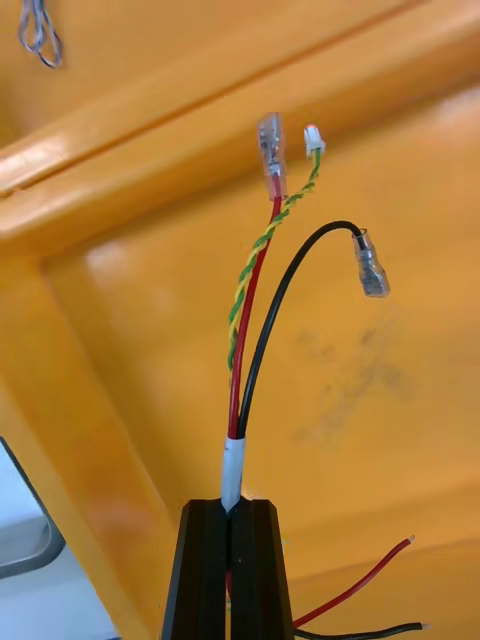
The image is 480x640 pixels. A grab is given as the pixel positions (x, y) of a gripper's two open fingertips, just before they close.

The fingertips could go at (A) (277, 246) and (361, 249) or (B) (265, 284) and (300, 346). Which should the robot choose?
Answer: A

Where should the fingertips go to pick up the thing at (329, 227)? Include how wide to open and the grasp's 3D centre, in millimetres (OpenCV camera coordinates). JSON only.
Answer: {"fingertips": [[304, 215], [333, 258]], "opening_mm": 26, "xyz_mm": [44, -41, 197]}

